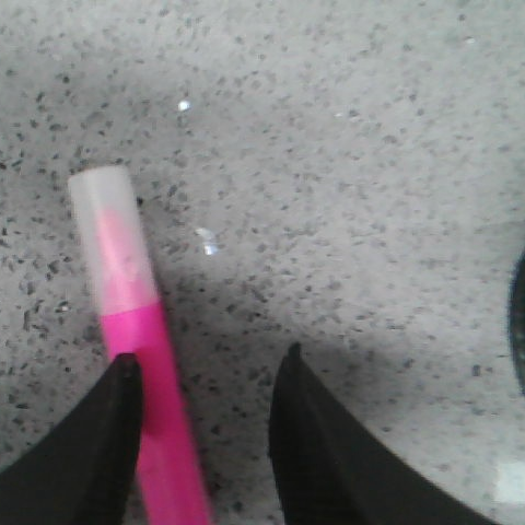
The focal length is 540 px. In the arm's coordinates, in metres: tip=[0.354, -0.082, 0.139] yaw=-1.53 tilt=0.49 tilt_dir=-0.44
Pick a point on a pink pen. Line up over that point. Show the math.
Pink pen: pixel (125, 290)
Spot straight below the gripper: (181, 371)
Gap right in the picture ≈ -0.017 m
Gap up in the picture ≈ 0.022 m
Picture right, in the arm's axes = (cos(yaw), sin(yaw)) = (cos(-1.53), sin(-1.53)) = (0.041, -0.999)
Picture up, in the arm's axes = (-sin(yaw), cos(yaw)) = (0.999, 0.041)
Move = gap right * picture right + gap up * picture up = -0.017 * (0.041, -0.999) + 0.022 * (0.999, 0.041) = (0.021, 0.018) m
New position = tip + move = (0.354, -0.082) + (0.021, 0.018) = (0.375, -0.064) m
Distance to move = sqrt(0.021^2 + 0.018^2) = 0.028 m
Lined up already (within 0.02 m)? 0.028 >= 0.02, so no
